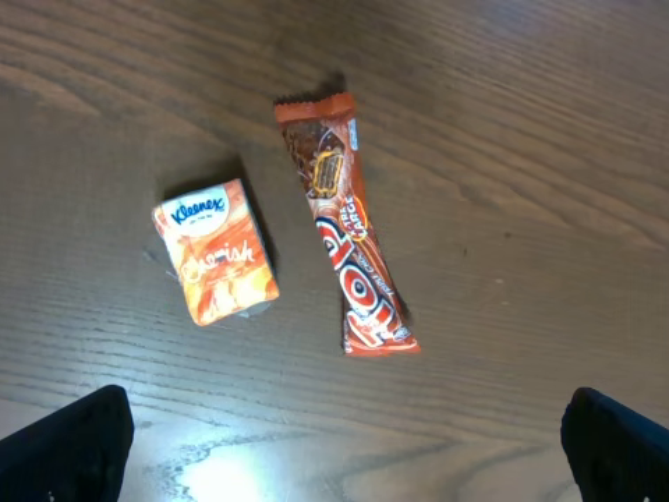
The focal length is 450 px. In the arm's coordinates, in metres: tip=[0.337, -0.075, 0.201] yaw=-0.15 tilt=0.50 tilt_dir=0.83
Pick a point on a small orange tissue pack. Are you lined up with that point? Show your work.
Small orange tissue pack: at (205, 222)
Where the gripper would land: (254, 296)
Gap right in the image ≈ -0.028 m
Gap up in the image ≈ 0.042 m
Image right, in the arm's axes = (cos(yaw), sin(yaw)) = (cos(-0.15), sin(-0.15)) = (0.989, -0.149)
Image up, in the arm's axes = (-sin(yaw), cos(yaw)) = (0.149, 0.989)
Move = gap right × image right + gap up × image up = -0.028 × (0.989, -0.149) + 0.042 × (0.149, 0.989) = (-0.021, 0.046) m
Target = tip + move = (0.337, -0.075) + (-0.021, 0.046) = (0.316, -0.029) m
Distance to move = √((-0.021)² + 0.046²) = 0.051 m
Lined up (within 0.02 m)? 0.051 ≥ 0.02, so no
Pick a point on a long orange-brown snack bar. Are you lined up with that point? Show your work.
Long orange-brown snack bar: at (317, 123)
Where the gripper would land: (254, 296)
Gap right in the image ≈ 0.038 m
Gap up in the image ≈ 0.104 m
Image right, in the arm's axes = (cos(yaw), sin(yaw)) = (cos(-0.15), sin(-0.15)) = (0.989, -0.149)
Image up, in the arm's axes = (-sin(yaw), cos(yaw)) = (0.149, 0.989)
Move = gap right × image right + gap up × image up = 0.038 × (0.989, -0.149) + 0.104 × (0.149, 0.989) = (0.053, 0.097) m
Target = tip + move = (0.337, -0.075) + (0.053, 0.097) = (0.390, 0.022) m
Distance to move = √(0.053² + 0.097²) = 0.111 m
Lined up (within 0.02 m)? 0.111 ≥ 0.02, so no
